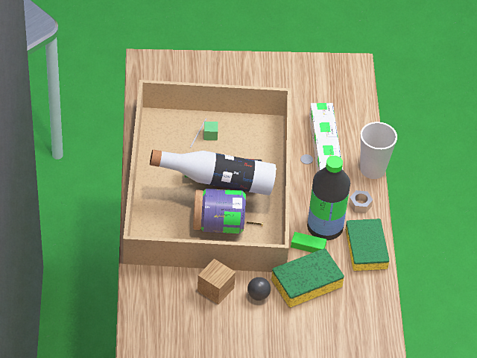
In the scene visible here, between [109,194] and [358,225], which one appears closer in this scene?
[358,225]

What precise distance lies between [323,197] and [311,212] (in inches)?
2.69

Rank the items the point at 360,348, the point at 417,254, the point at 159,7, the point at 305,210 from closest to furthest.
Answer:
the point at 360,348
the point at 305,210
the point at 417,254
the point at 159,7

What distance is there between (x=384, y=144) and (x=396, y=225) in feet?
3.128

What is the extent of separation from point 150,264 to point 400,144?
1.418 metres

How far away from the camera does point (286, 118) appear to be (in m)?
3.058

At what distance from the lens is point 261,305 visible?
2833 mm

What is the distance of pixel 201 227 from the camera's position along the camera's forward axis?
2.897 metres

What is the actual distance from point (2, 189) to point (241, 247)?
440 millimetres

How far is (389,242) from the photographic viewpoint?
115.89 inches

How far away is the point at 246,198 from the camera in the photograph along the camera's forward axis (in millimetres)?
2992

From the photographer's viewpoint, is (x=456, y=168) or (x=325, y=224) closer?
(x=325, y=224)

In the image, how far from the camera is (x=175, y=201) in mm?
2979

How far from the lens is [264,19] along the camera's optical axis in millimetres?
4425

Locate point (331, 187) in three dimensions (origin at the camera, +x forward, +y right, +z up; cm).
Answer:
(283.4, 16.8, -1.6)

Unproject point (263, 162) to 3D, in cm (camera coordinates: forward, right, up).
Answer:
(291.5, 4.7, 3.0)

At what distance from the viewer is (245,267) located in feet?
9.431
